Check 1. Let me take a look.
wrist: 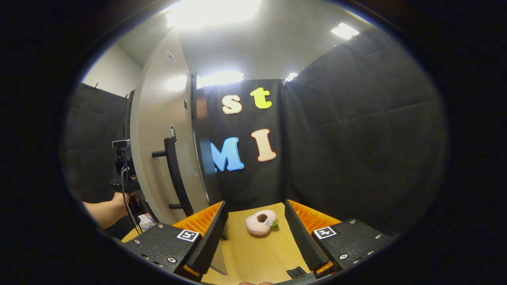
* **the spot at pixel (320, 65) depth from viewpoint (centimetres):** 66.0
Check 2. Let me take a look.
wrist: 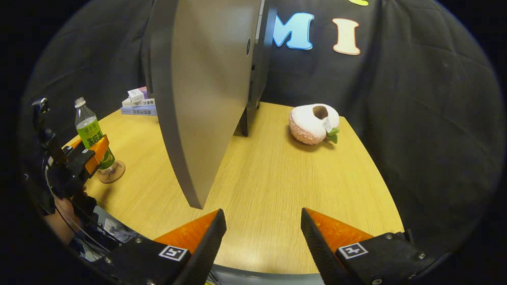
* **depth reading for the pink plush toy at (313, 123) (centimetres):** 47.0
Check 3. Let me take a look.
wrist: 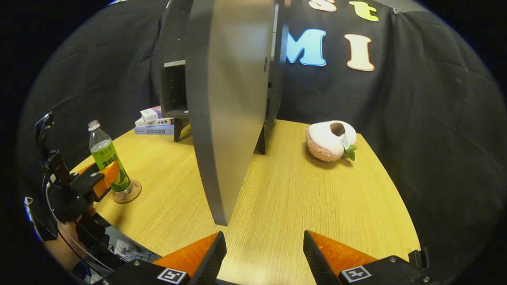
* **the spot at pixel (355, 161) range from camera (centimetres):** 49.5
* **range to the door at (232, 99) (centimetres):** 14.7
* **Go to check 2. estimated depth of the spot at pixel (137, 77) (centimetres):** 85.8
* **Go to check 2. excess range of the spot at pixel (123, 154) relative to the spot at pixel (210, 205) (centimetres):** 7.3
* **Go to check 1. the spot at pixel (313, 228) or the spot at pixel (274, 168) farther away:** spot at pixel (274, 168)
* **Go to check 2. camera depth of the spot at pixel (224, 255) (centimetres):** 20.8
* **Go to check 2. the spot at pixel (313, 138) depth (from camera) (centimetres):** 47.3
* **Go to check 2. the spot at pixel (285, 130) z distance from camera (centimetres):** 57.0
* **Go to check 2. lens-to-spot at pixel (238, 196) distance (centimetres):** 32.4
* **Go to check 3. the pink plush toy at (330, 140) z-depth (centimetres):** 46.4
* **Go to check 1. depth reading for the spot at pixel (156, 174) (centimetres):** 14.4
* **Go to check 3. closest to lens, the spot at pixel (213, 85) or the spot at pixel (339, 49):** spot at pixel (213, 85)
